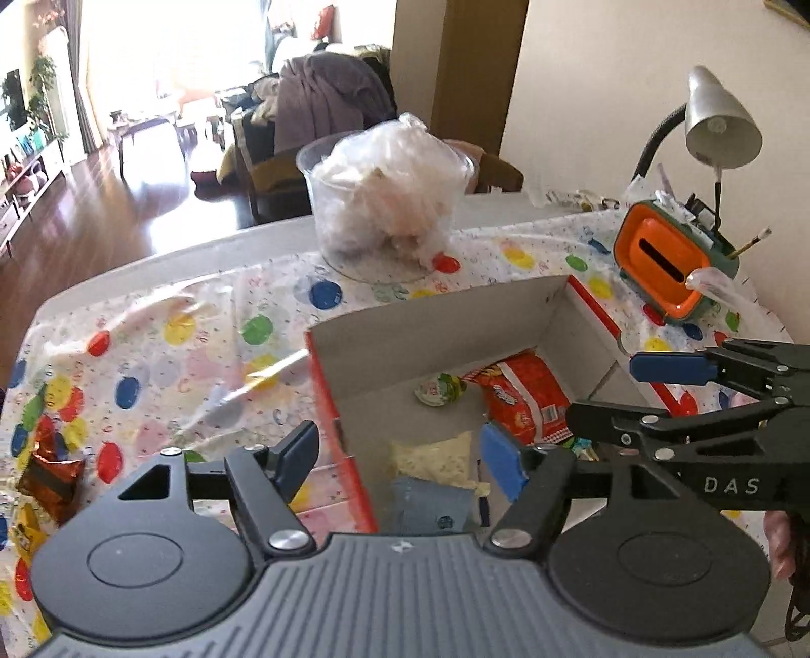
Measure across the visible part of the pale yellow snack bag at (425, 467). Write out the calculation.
True span ~ 6.2 cm
Edges: (395, 471), (473, 463)
Span in pixels = sqrt((473 - 395)**2 + (471 - 463)**2) = 78 px
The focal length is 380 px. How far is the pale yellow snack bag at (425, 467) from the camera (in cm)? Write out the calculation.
Distance = focal length * true span / span in pixels = 380 * 6.2 / 78 = 30.2 cm
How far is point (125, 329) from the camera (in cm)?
40.8
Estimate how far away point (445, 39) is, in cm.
164.5
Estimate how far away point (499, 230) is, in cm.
62.4
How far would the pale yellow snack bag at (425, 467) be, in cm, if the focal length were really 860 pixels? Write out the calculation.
Distance = focal length * true span / span in pixels = 860 * 6.2 / 78 = 68.4 cm
